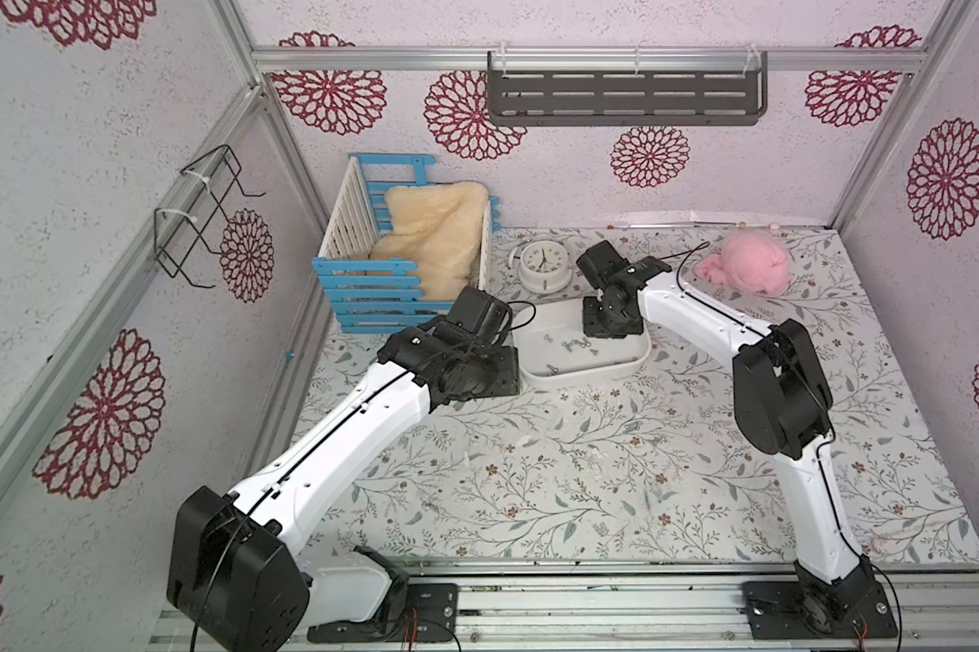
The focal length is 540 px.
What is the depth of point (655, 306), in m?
0.70
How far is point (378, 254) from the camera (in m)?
1.15
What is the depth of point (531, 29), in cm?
93.0
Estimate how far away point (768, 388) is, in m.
0.57
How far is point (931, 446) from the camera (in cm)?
91.1
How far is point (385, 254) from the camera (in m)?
1.16
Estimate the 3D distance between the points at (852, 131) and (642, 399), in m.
0.70
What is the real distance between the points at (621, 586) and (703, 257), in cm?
68.3
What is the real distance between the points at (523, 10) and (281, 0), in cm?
39.7
